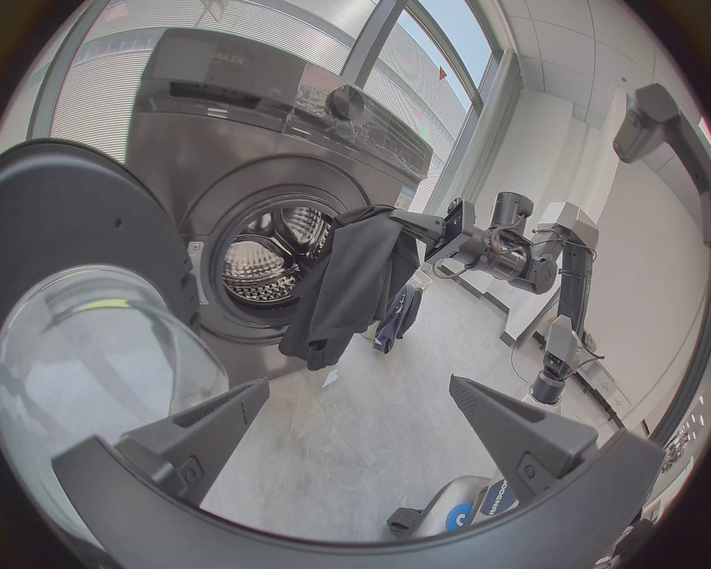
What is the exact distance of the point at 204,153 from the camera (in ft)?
0.588

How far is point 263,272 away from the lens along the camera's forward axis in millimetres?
663

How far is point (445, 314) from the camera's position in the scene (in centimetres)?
153.1

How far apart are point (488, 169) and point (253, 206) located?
257.4 cm

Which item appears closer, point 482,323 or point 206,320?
point 206,320

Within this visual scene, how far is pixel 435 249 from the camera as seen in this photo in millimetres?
243

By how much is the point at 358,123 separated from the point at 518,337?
2.043m

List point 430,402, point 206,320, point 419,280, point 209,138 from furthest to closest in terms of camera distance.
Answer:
point 419,280, point 430,402, point 206,320, point 209,138

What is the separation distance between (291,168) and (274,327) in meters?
0.370

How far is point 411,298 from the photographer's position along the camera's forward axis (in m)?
0.822

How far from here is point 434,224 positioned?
0.226 meters

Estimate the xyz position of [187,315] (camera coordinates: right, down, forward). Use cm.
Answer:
(-25.2, 4.8, 22.9)

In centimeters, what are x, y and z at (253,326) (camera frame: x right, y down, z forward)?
(-24.3, 10.2, 41.8)

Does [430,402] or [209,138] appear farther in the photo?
[430,402]

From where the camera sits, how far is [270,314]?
46.6 centimetres

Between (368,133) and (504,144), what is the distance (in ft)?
8.507

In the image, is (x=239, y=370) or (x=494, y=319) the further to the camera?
(x=494, y=319)

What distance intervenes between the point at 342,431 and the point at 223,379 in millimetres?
531

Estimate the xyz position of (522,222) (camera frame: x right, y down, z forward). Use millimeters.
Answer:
(236, -86, 210)

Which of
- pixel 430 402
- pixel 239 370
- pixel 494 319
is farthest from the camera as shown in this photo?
pixel 494 319

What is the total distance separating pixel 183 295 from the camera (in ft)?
0.697

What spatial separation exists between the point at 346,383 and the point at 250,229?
0.669 meters

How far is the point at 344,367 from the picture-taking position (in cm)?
78.5
